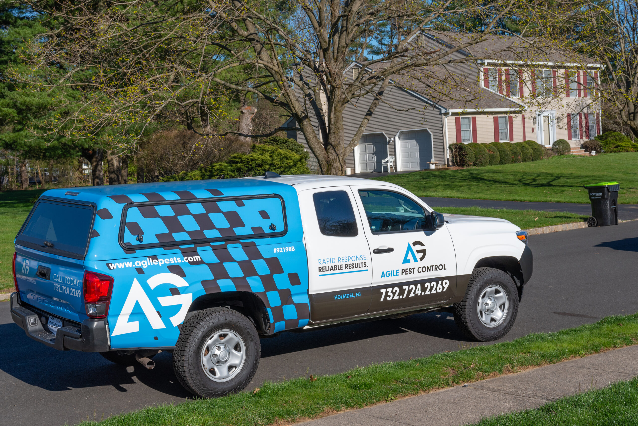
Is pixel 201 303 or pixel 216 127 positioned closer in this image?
pixel 201 303

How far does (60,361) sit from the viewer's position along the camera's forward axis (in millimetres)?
7172

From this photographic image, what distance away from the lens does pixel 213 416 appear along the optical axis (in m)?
4.95

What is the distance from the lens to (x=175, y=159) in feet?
94.3

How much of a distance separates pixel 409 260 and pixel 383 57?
10.1 metres

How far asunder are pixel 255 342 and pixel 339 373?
3.03 ft

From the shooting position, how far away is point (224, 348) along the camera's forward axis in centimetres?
576

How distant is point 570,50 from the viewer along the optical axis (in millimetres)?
16547

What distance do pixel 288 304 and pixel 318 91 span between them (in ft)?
31.2

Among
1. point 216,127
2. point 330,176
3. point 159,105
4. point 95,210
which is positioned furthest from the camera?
point 216,127

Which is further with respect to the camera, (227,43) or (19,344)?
(227,43)

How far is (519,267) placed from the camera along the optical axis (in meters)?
7.65

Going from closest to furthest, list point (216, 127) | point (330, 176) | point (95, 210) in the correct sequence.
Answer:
1. point (95, 210)
2. point (330, 176)
3. point (216, 127)

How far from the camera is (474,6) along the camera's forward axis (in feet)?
49.8

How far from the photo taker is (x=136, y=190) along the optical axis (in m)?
5.77

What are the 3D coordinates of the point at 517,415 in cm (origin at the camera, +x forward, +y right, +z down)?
(466, 147, 150)

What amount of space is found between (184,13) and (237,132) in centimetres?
550

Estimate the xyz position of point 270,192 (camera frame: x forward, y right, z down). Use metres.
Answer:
(6.18, -0.48, -0.20)

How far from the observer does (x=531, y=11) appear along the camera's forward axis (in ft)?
49.3

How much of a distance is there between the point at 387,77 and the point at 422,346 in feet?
30.2

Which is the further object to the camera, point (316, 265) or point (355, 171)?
point (355, 171)

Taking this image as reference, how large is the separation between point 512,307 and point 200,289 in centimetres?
391

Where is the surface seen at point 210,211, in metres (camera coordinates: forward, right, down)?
(5.82, -1.01, -0.01)
